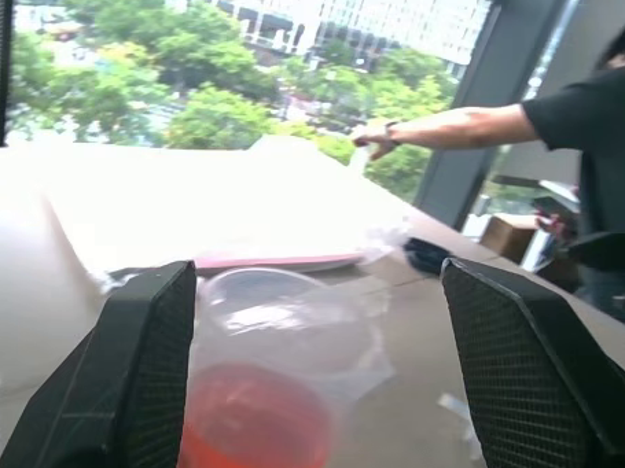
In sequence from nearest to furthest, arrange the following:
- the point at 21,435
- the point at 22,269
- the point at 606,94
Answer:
the point at 21,435, the point at 22,269, the point at 606,94

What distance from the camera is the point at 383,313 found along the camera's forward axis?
0.529 metres

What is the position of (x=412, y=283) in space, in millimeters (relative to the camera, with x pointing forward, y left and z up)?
(622, -112, -56)

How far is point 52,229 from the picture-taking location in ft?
1.601

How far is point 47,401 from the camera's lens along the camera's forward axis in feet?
0.208

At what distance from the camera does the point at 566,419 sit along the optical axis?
65 mm

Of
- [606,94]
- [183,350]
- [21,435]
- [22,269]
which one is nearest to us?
[21,435]

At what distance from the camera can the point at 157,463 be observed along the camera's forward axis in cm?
7.0

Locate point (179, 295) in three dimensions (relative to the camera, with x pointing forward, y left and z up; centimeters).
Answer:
(8.7, 2.1, -1.0)

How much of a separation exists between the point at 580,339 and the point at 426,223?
2.579 feet

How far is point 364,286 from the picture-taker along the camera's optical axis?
57.3cm

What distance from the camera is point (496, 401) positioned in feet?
0.269

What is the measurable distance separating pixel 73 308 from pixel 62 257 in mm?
74

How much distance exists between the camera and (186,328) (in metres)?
0.092

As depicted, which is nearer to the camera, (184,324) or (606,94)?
(184,324)

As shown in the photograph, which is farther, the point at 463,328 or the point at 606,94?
the point at 606,94

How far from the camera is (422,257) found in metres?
0.663

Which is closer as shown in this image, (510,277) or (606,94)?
(510,277)

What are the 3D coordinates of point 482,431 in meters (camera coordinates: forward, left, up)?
(0.088, -0.027, -0.031)

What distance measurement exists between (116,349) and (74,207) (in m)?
0.511

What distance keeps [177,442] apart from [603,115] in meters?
1.028
